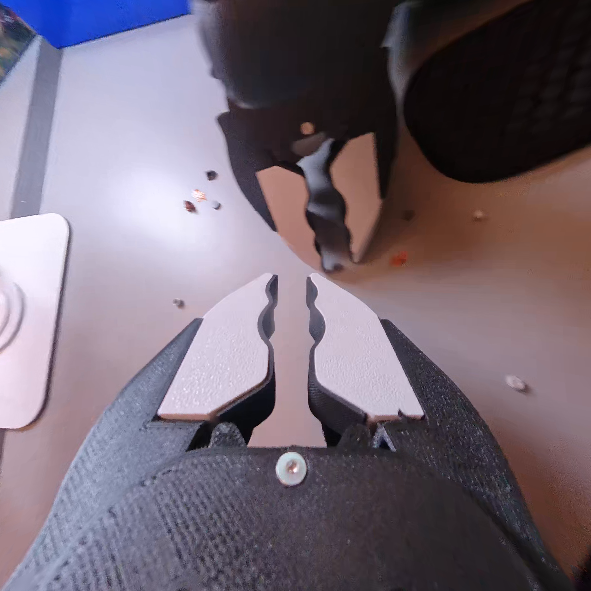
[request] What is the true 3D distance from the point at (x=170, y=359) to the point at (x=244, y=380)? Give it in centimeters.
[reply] 2.5 centimeters
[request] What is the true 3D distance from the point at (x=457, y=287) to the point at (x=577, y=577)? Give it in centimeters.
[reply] 18.4 centimeters
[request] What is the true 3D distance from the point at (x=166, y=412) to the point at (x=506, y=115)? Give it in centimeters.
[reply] 28.0 centimeters
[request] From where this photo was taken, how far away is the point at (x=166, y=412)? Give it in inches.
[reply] 2.5 inches
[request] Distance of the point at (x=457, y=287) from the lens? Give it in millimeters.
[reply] 195 millimeters
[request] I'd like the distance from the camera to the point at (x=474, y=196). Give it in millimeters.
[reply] 203 millimeters
